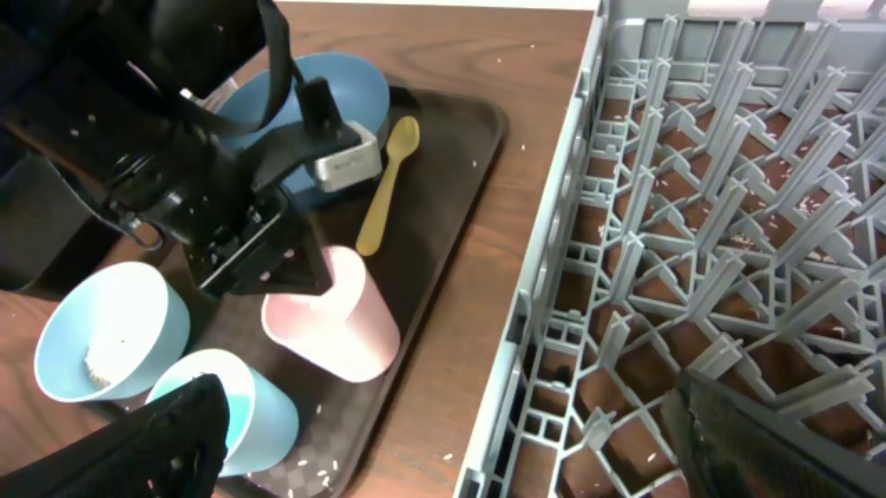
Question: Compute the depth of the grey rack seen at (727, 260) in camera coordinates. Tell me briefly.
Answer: 9.8 in from the camera.

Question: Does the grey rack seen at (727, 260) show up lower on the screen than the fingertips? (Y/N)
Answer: N.

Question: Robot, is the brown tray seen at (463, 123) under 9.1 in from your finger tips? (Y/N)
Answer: N

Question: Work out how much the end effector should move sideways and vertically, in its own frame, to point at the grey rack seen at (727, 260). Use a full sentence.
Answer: The gripper should go 6.3 in to the right and 1.5 in down.

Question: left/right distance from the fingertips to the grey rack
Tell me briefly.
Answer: 6.3 in to the right or so.

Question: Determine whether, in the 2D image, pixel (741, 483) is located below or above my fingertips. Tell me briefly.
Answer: Pixel (741, 483) appears below the fingertips in the 2D image.

